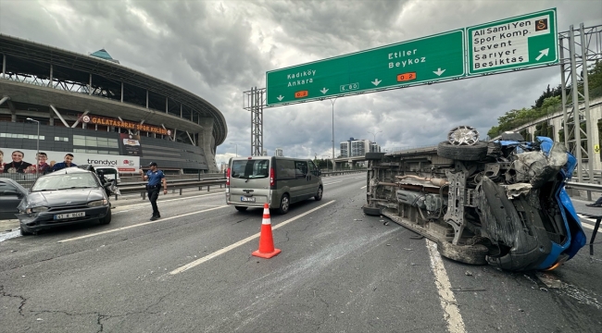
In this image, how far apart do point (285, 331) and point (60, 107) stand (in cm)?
5436

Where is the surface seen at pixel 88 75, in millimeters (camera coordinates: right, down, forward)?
(-36133, -15508, 44219)

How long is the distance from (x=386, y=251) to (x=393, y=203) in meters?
2.93

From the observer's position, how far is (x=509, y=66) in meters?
11.4

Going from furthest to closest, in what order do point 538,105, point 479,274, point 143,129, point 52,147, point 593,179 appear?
point 538,105, point 143,129, point 52,147, point 593,179, point 479,274

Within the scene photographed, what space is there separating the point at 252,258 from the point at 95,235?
162 inches

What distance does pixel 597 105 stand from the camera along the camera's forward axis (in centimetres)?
2375

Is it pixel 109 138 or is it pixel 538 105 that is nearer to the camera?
pixel 109 138

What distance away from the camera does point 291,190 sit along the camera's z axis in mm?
8828

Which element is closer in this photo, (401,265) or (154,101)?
(401,265)

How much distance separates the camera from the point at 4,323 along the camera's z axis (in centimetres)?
249

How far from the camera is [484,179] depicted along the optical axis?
3.64m

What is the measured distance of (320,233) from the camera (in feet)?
19.0

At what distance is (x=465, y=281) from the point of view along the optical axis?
3.30 meters

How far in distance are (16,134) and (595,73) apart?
7810cm

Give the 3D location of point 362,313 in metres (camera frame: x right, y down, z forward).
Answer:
(0.62, 1.48, 2.62)

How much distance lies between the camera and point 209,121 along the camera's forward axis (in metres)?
66.9

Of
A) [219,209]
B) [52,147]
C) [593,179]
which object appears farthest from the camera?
[52,147]

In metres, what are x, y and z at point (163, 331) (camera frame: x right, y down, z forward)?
(-1.25, 1.50, 2.36)

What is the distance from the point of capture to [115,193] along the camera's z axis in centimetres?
1169

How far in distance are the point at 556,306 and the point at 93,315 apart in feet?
15.6

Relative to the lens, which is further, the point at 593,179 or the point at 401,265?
the point at 593,179

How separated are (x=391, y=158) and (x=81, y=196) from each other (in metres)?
8.01
